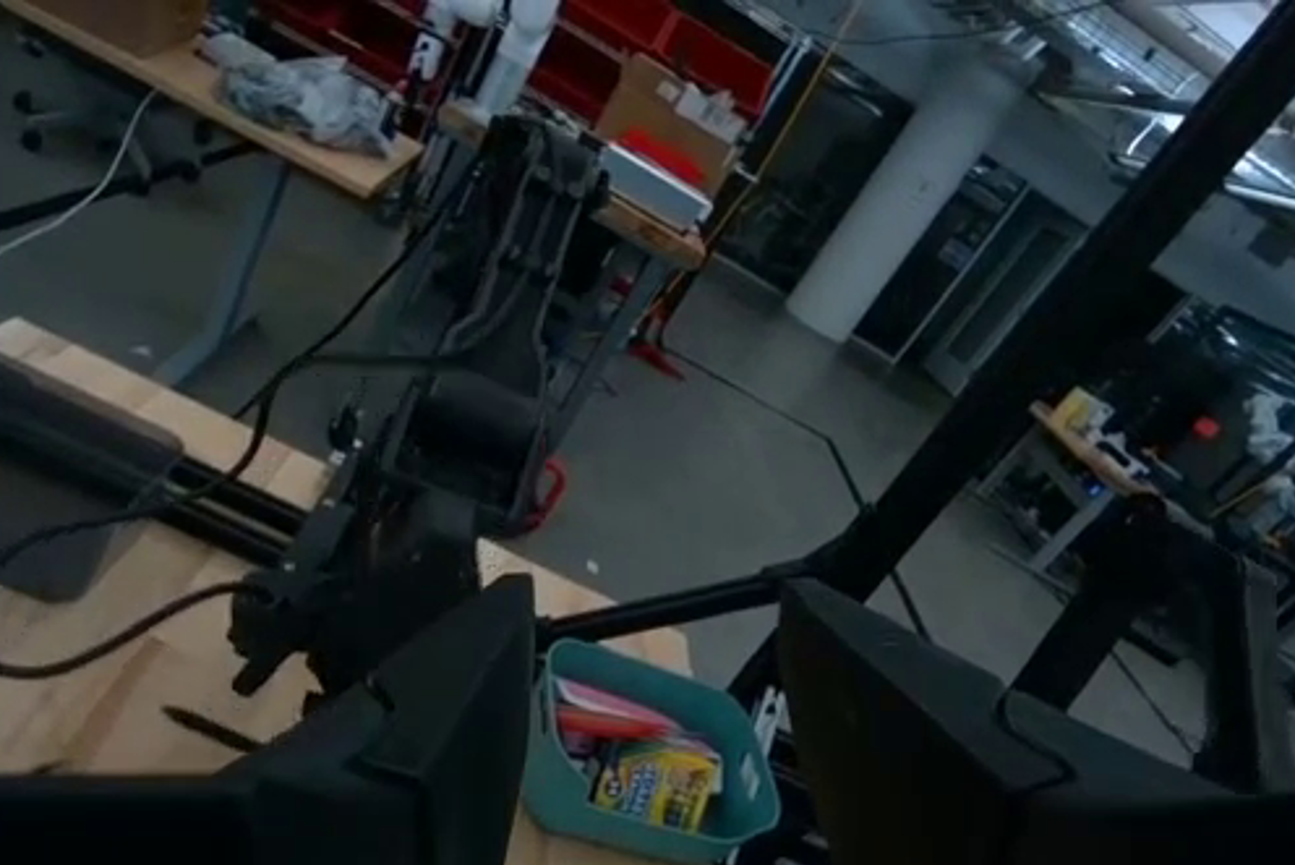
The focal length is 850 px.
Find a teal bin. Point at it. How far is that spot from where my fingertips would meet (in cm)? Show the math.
Where the fingertips would meet: pixel (671, 626), depth ≈ 11.0 cm
Teal bin: pixel (701, 706), depth ≈ 75.3 cm
Forward = object depth − fingertip depth = 75.3 − 11.0 = 64.3 cm
Right of the fingertips ≈ 8.6 cm
Down from the fingertips ≈ 18.4 cm
Straight-line distance = √(forward² + right² + down²) = √(64.3² + 8.6² + 18.4²) = 67.4 cm
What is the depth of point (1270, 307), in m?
5.006
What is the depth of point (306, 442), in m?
2.460
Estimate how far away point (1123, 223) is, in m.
0.561
